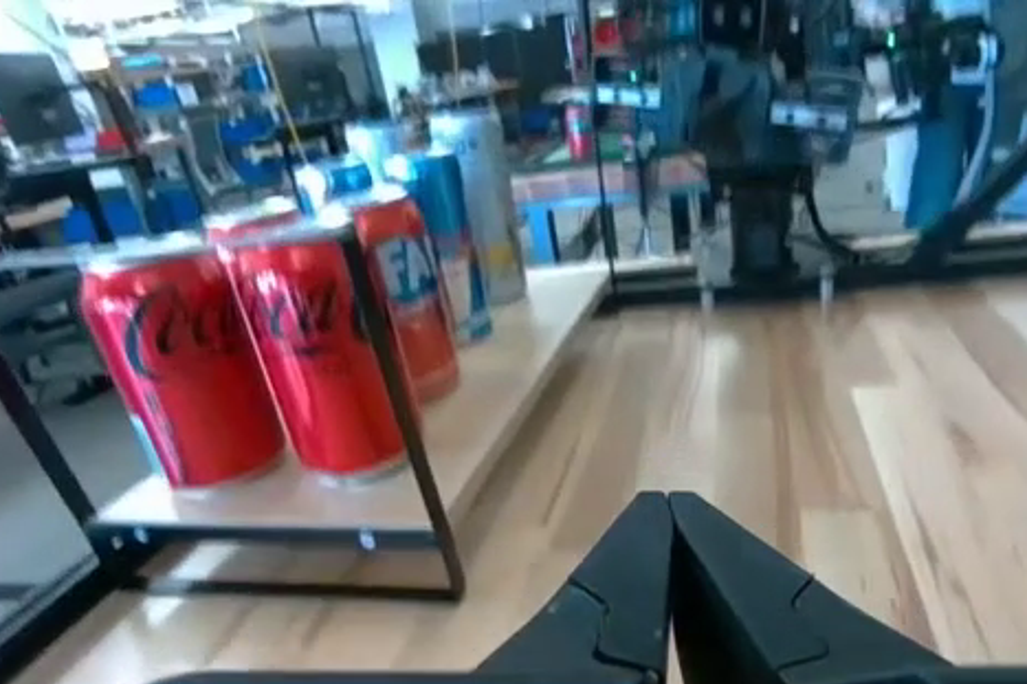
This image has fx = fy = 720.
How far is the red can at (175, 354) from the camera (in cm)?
34.8
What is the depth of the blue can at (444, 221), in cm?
50.8
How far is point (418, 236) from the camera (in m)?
0.416
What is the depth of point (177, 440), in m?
0.354
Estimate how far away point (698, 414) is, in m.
0.481
